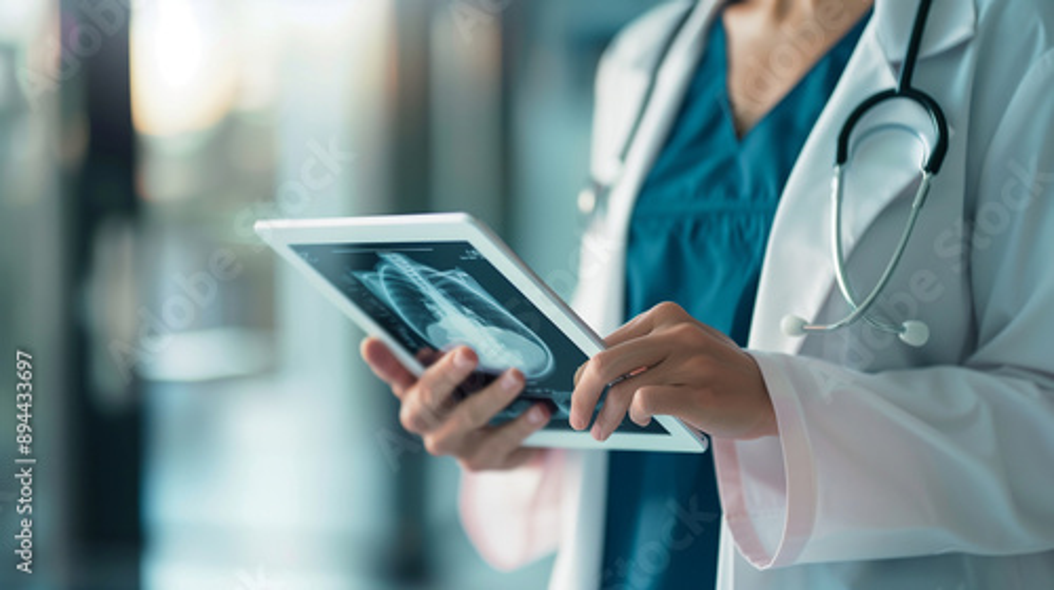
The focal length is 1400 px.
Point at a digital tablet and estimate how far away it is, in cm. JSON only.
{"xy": [462, 310], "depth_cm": 76.6}
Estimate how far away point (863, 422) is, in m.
0.741
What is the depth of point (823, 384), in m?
0.741
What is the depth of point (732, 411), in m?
0.720
